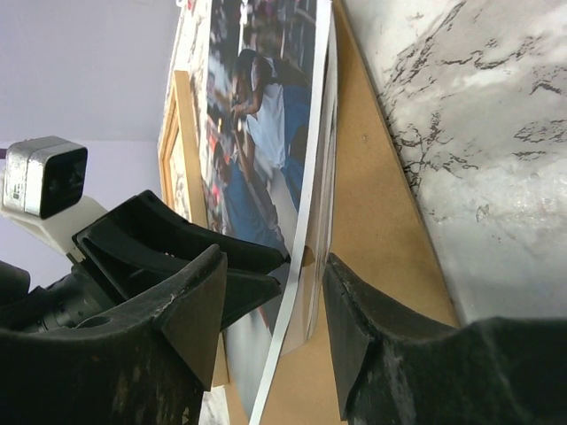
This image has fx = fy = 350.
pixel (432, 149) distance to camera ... 14 cm
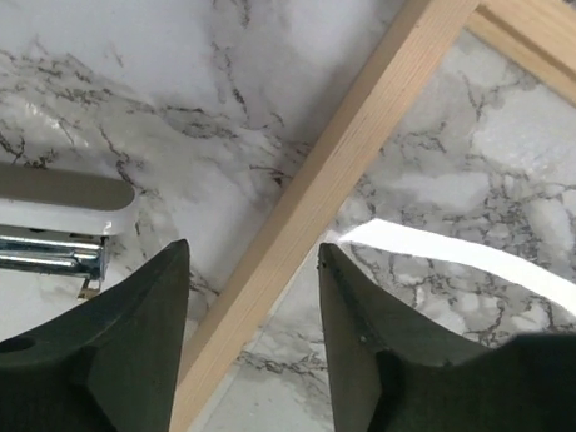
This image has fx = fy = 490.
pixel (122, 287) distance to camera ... 11 cm
